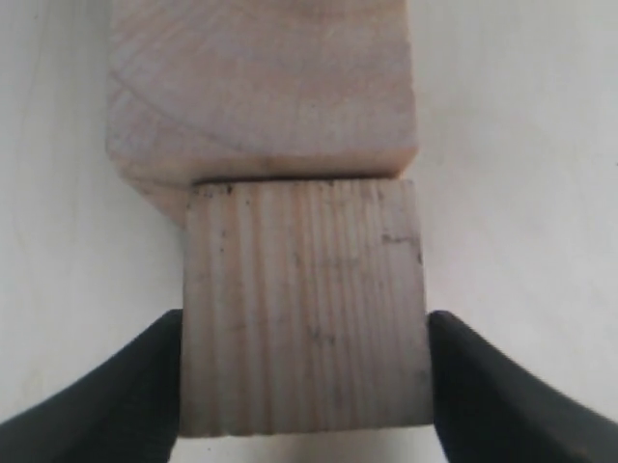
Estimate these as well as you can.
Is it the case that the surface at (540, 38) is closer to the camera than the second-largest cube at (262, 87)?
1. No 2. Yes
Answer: 1
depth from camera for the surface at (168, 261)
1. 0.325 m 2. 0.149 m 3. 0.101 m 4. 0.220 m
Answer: 2
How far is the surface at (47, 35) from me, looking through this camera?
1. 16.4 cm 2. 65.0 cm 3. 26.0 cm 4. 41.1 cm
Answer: 1
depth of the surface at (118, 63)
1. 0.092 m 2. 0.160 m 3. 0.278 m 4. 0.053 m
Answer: 1
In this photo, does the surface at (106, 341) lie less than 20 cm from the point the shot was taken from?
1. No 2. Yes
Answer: 2
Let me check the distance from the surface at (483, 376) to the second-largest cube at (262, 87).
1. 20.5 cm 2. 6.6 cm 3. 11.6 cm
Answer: 2
